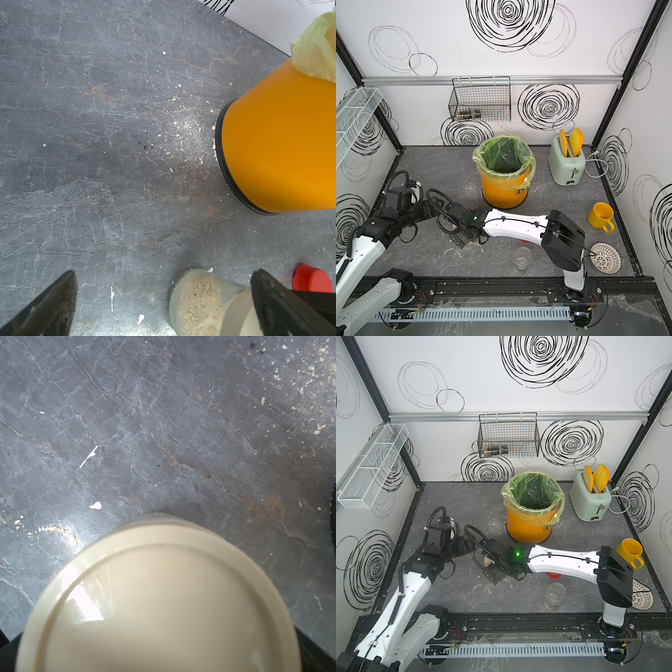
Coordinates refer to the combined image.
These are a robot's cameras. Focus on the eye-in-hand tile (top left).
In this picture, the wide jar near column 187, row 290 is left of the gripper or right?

right

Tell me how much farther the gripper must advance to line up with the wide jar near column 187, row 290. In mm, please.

~80 mm

